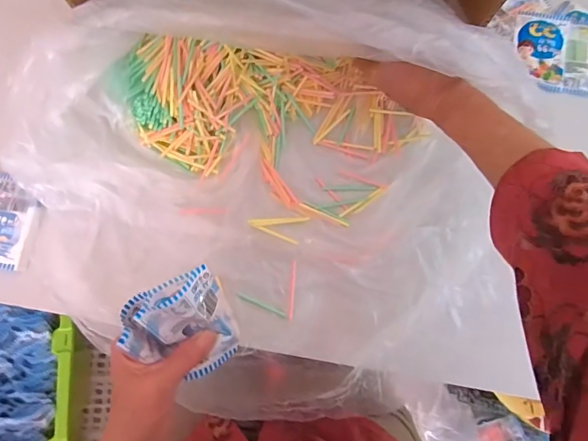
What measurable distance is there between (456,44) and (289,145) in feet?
0.705

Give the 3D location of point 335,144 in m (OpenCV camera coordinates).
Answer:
(0.050, -0.094, 0.486)

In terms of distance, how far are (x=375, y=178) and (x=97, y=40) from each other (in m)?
0.330

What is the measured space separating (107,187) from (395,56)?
336 millimetres

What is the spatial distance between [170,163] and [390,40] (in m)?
0.279

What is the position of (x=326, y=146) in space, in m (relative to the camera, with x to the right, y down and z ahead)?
(0.040, -0.091, 0.486)

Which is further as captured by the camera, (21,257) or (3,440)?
(3,440)

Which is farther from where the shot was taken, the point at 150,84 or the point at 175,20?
the point at 150,84

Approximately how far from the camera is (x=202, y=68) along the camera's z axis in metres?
0.462

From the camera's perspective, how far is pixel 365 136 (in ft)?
1.604

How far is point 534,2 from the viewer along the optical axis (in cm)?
54.1

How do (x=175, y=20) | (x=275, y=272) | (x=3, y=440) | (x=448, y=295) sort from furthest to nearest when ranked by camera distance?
(x=3, y=440) → (x=275, y=272) → (x=448, y=295) → (x=175, y=20)

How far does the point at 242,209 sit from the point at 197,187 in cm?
5.9

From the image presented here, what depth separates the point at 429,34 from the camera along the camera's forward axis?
33.3 centimetres

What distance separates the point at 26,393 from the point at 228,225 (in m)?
0.442

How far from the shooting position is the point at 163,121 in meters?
0.443

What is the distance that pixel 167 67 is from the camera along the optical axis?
0.449 m

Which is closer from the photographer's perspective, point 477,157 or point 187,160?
point 477,157

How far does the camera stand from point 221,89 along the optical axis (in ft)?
1.516

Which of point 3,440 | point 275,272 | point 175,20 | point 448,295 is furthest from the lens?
point 3,440

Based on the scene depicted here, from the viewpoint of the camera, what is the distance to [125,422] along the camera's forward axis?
31.4cm

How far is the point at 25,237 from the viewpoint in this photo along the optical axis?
1.451 ft

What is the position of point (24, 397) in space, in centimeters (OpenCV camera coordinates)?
(-40.3, 26.2, 60.4)
